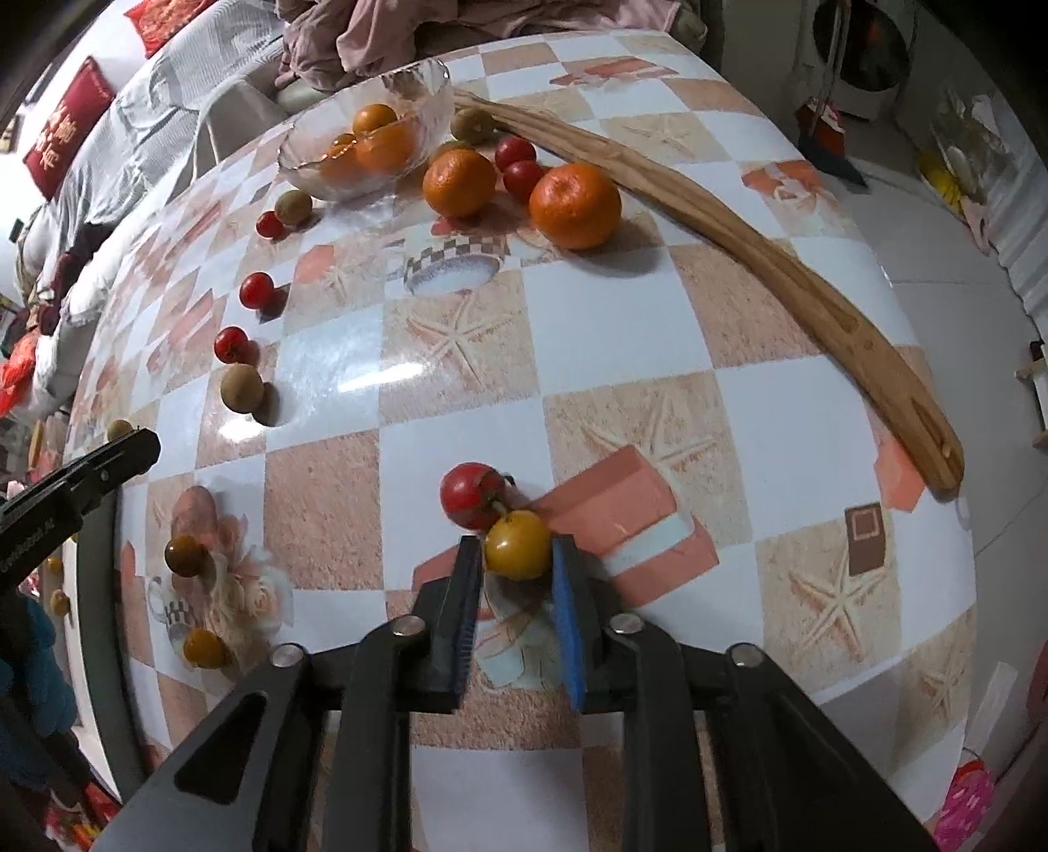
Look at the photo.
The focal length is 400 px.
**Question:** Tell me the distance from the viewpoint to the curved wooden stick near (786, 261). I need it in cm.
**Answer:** 12.9 cm.

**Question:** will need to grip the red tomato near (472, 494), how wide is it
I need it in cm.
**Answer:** 2.0 cm.

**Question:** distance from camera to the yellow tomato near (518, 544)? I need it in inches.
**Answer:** 4.6 in.

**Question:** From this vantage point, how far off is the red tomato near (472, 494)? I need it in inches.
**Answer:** 4.7 in.

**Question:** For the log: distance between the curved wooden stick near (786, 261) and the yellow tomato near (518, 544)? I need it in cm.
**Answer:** 15.7 cm.

